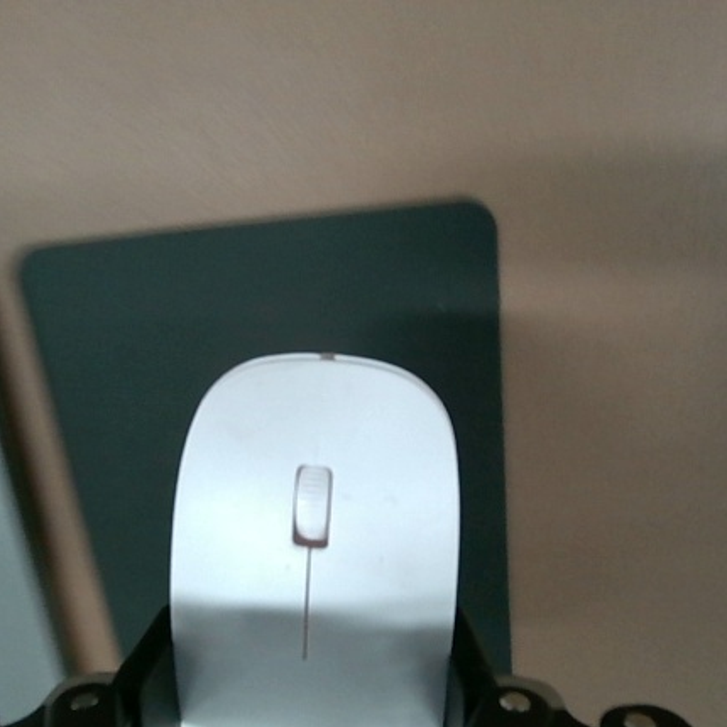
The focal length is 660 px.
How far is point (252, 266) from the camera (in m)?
0.21
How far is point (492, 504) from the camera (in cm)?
23.0
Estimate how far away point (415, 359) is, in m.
0.22
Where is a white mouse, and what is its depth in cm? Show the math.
Location: (317, 523)
Endpoints: (171, 582), (455, 582)
Span in pixels = 455 − 171 = 284 px
Real span ≈ 5.4 cm
Distance from the camera = focal length × real span / span in pixels = 660 × 5.4 / 284 = 12.5 cm
